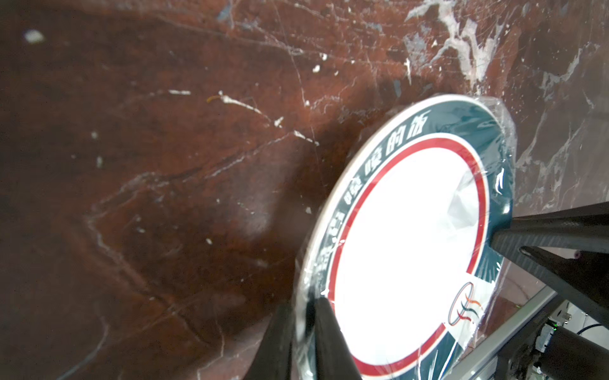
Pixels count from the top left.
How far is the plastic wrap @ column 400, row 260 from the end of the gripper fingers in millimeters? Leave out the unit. 69
